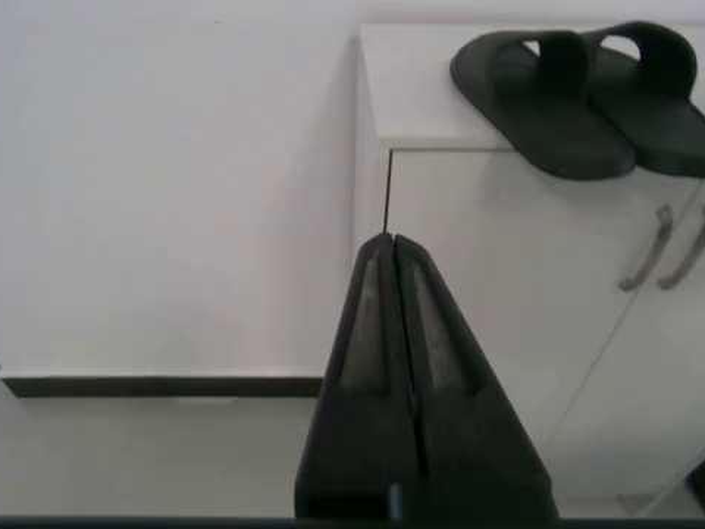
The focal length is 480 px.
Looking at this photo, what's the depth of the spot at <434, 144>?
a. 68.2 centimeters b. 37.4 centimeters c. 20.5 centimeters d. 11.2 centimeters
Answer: c.
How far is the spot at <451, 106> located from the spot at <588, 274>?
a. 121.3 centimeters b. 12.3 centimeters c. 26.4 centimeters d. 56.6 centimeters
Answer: b.
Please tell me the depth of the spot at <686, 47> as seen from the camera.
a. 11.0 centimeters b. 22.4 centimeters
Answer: b.
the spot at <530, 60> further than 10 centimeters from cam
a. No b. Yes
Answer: b.
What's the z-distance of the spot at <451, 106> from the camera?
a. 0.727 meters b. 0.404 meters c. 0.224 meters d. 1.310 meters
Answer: c.
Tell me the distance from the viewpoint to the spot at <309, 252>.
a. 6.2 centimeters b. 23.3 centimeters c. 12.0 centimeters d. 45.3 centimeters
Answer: d.
